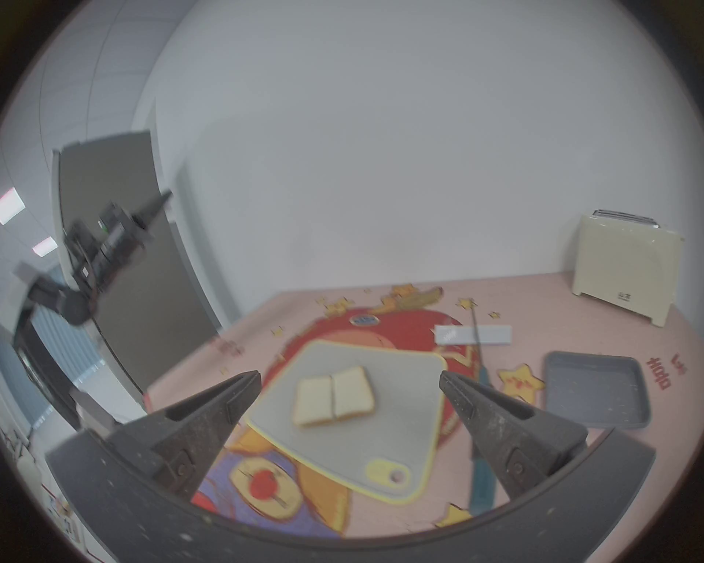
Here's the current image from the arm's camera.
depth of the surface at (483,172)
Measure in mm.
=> About 319 millimeters
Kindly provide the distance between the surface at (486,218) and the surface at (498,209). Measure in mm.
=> About 34 millimeters
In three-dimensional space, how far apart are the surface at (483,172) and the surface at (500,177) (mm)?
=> About 37 millimeters
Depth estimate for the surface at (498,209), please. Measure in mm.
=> About 324 millimeters
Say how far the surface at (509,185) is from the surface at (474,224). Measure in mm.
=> About 113 millimeters
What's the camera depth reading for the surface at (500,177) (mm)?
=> About 303 millimeters
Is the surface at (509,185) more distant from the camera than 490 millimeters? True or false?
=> False
